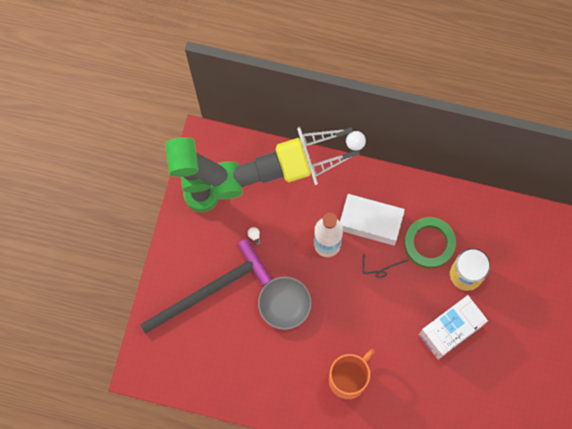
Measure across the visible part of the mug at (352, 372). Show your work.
Physical size ~ 8.7 cm
Edges: (331, 369), (369, 376)
Apparent size = sqrt((369 - 331)**2 + (376 - 369)**2) = 39 px
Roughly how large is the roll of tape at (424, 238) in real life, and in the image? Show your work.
Physical size ~ 11.3 cm
Edges: (408, 228), (451, 257)
Apparent size = sqrt((451 - 408)**2 + (257 - 228)**2) = 52 px
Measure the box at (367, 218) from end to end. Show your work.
Physical size ~ 12.6 cm
Edges: (343, 212), (398, 227)
Apparent size = sqrt((398 - 343)**2 + (227 - 212)**2) = 57 px
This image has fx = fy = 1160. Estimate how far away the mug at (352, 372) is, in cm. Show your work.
Depth = focal length * physical size / apparent size = 1160 * 8.7 / 39 = 258.8 cm
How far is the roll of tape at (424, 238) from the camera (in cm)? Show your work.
Depth = focal length * physical size / apparent size = 1160 * 11.3 / 52 = 252.1 cm
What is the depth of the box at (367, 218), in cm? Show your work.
Depth = focal length * physical size / apparent size = 1160 * 12.6 / 57 = 256.4 cm
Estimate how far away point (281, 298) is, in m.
2.569
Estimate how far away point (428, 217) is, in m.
2.589
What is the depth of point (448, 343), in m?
2.463
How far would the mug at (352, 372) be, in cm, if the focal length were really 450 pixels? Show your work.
Depth = focal length * physical size / apparent size = 450 * 8.7 / 39 = 100.4 cm
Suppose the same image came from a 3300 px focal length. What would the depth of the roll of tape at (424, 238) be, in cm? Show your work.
Depth = focal length * physical size / apparent size = 3300 * 11.3 / 52 = 717.1 cm
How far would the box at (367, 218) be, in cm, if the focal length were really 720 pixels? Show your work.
Depth = focal length * physical size / apparent size = 720 * 12.6 / 57 = 159.2 cm
